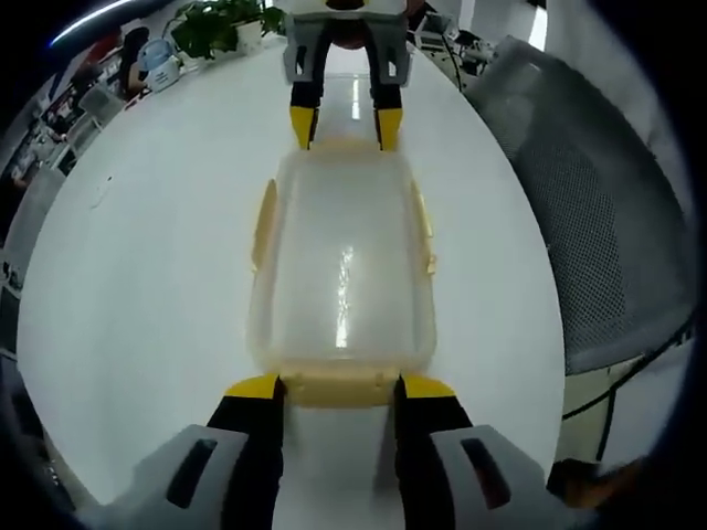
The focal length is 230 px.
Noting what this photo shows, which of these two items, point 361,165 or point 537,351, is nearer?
point 537,351

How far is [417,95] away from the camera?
0.263 meters

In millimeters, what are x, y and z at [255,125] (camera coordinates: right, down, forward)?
(-111, -168, 223)

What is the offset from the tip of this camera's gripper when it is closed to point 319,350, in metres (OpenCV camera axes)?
(-0.014, -0.004, 0.001)

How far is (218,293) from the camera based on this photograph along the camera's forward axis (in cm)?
14.1

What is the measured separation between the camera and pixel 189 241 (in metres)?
0.158

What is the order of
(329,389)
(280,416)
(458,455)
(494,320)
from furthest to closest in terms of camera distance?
(494,320) > (329,389) > (280,416) > (458,455)

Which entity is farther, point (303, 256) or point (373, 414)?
point (303, 256)

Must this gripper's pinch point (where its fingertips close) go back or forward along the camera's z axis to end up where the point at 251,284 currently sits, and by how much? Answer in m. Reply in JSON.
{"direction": "forward", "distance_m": 0.019}

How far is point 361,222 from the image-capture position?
0.161 metres

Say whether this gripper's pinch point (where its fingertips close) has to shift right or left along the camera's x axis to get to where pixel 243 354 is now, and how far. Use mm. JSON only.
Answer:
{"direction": "left", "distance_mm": 62}

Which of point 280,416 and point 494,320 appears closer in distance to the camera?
point 280,416

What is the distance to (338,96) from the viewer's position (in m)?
0.250

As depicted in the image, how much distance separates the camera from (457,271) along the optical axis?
5.92 inches

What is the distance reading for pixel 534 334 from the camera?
130 millimetres

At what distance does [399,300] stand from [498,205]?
0.136 meters

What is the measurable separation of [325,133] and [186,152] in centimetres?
17.6

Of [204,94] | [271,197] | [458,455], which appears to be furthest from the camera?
[204,94]

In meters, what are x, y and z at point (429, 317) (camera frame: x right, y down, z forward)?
(0.049, 0.031, 0.137)

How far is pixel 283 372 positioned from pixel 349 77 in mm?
403

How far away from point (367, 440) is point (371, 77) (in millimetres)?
254

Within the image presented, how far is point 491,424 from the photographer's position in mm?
106

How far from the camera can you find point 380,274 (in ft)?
0.478

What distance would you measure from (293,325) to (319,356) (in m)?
0.024

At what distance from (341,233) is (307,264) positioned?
3.1cm

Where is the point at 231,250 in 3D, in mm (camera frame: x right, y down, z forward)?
(-86, -13, 155)

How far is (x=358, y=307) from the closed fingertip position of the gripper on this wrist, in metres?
0.031
